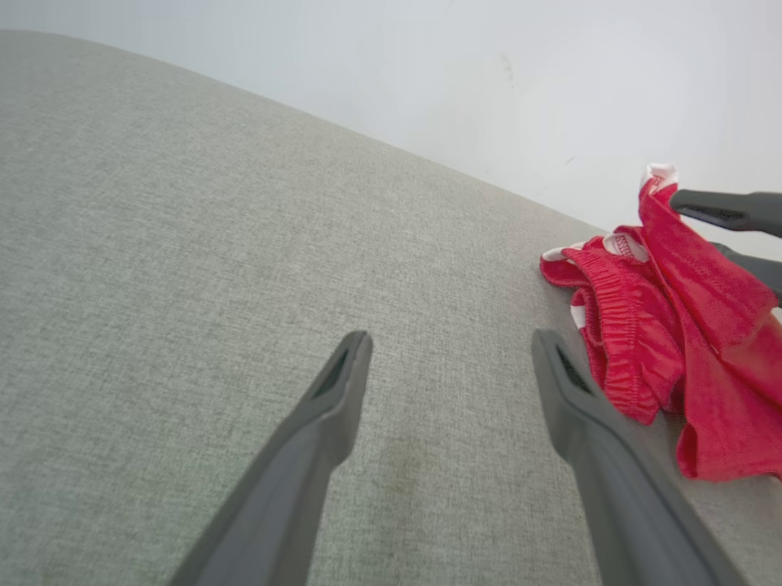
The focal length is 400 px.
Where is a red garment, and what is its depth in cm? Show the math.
Pixel: (690, 351)
Opposite edges: (640, 421), (771, 315)
Apparent span = sqrt((771 - 640)**2 + (421 - 315)**2) = 169 px
True span ~ 7.6 cm
Distance from the camera = focal length * true span / apparent span = 400 * 7.6 / 169 = 18.0 cm
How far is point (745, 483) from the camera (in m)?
0.204
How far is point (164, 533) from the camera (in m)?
0.108
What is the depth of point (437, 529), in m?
0.133
